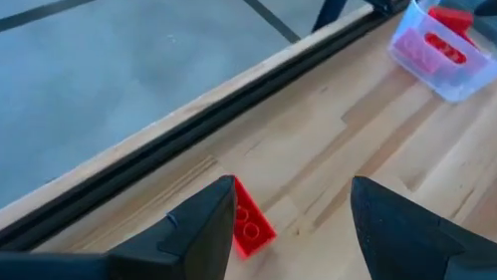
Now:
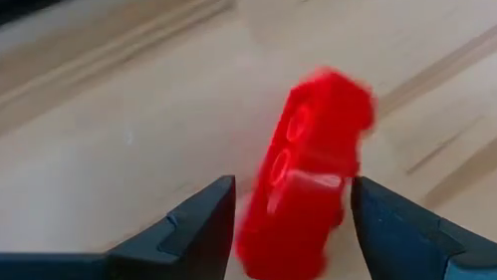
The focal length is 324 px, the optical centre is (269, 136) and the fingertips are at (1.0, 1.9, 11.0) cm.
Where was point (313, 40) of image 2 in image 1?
[252, 168]
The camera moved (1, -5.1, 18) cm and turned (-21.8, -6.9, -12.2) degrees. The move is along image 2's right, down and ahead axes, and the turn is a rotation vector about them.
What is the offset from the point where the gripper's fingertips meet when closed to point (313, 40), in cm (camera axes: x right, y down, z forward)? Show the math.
Same point in image 1: (252, 168)
Lens distortion: small
Without the rotation = (252, 168) rotated by (21.8, 6.9, 12.2) degrees = (298, 43)
Disparity in x = 298 - 313 = -15 px
Pixels from centre = 298 - 269 = 29 px
Depth = (focal length × move right - pixels from centre × move ahead) / disparity = (324 × 1 - 29 × 18) / (-15) = (324 - 522) / (-15) = -198 / (-15) = 13.2 cm
Right of the camera = (x - centre x) × depth / focal length = (313 - 269) × 13.2 / 324 = 1.8 cm
Down from the camera = (y - centre y) × depth / focal length = (40 - 136) × 13.2 / 324 = -3.9 cm
Offset = (right, down, depth) - fingertips = (1.8, -3.9, 13.2) - (1.0, 1.9, 11.0) = (0.8, -5.8, 2.2) cm
Would the fingertips close on that exact spot? no
